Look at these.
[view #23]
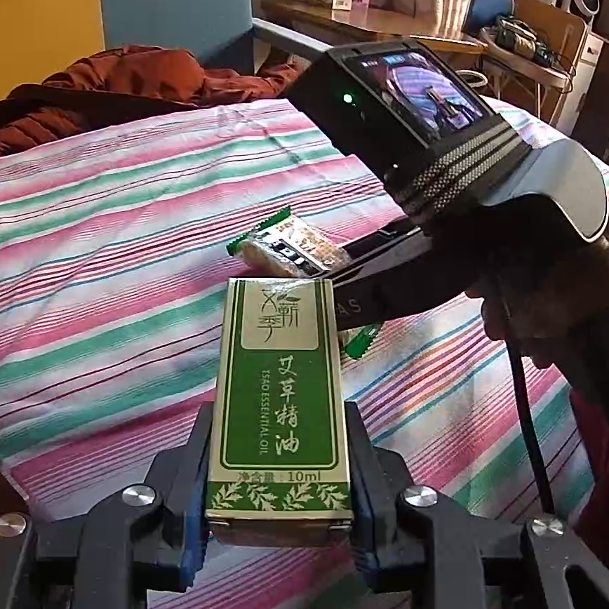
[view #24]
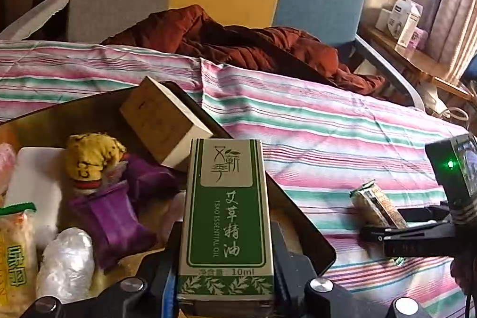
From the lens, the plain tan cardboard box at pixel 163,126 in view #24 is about 11 inches away.
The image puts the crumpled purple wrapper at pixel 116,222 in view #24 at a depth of 8 inches.
